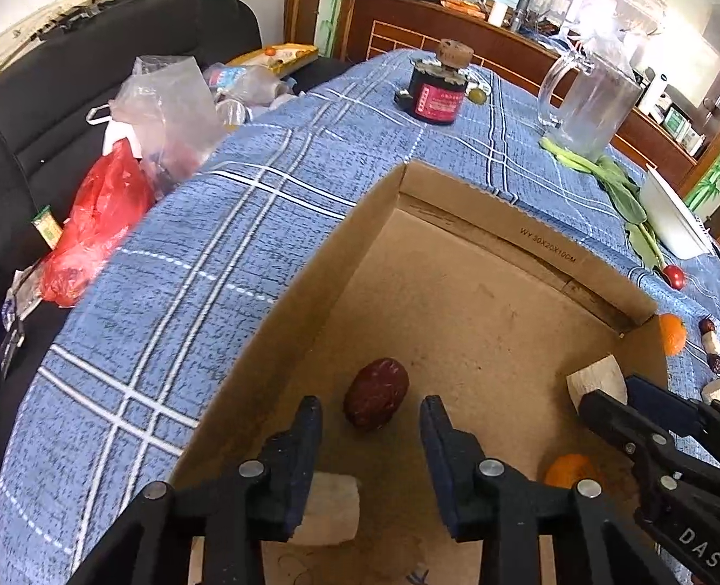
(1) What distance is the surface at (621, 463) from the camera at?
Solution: Roughly 5.1 inches from the viewpoint.
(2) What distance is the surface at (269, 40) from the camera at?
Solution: Roughly 38.7 inches from the viewpoint.
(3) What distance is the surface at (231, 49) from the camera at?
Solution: Roughly 31.1 inches from the viewpoint.
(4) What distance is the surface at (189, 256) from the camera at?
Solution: Roughly 6.2 inches from the viewpoint.
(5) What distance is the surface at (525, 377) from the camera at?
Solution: Roughly 6.1 inches from the viewpoint.
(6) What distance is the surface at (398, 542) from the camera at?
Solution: Roughly 4.1 inches from the viewpoint.
